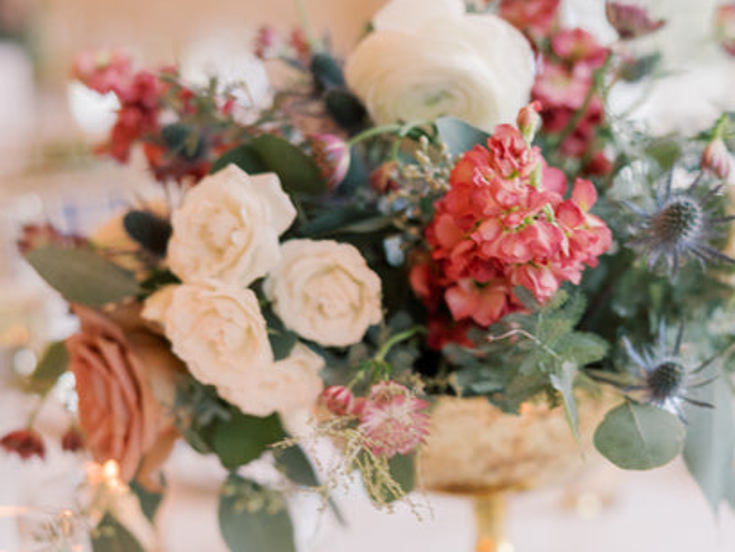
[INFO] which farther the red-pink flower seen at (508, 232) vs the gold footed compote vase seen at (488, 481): The gold footed compote vase.
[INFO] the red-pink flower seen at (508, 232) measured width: 7.5 centimeters.
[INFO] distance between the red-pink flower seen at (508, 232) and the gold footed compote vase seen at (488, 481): 19.9 centimeters.
